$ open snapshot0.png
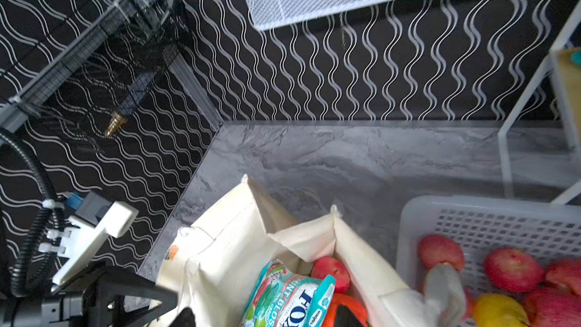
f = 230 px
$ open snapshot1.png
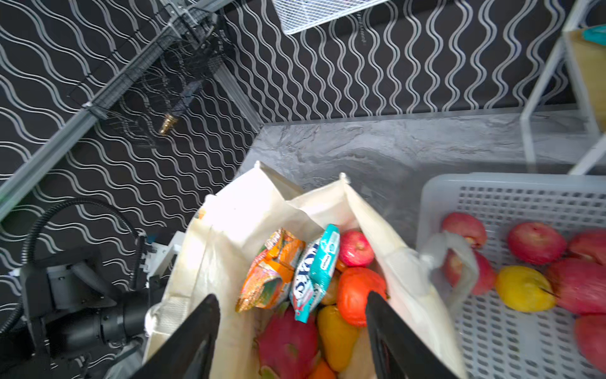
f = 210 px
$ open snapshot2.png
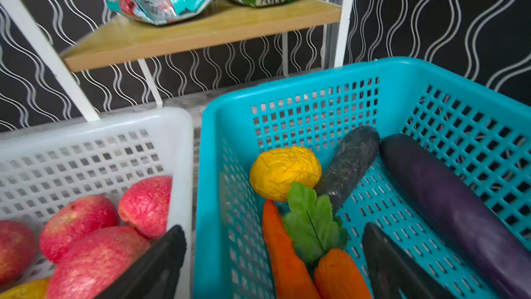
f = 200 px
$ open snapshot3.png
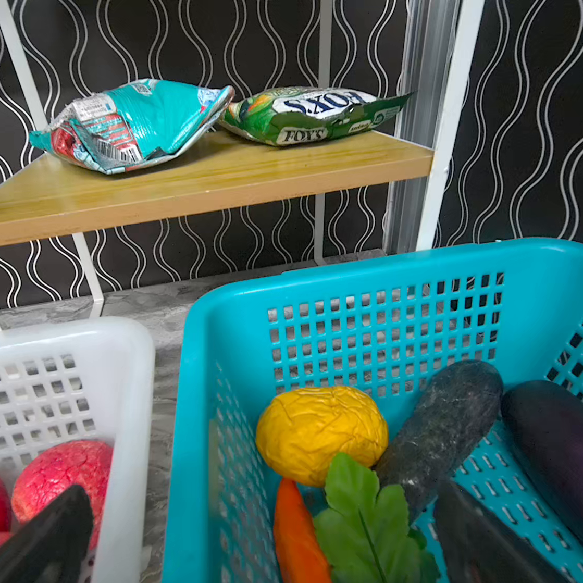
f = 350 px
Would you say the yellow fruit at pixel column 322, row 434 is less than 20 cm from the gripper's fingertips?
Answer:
Yep
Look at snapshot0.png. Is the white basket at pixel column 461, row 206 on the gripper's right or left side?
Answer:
Right
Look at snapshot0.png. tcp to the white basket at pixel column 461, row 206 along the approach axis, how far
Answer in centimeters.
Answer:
21.4 cm
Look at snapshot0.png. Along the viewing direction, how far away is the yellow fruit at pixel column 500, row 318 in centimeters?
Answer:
28.2 cm
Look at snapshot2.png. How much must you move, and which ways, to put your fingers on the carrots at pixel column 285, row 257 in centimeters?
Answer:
Right by 1.1 cm, down by 7.6 cm, forward by 3.6 cm
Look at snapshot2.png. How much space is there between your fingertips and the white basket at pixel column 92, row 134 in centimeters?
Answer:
20.9 cm
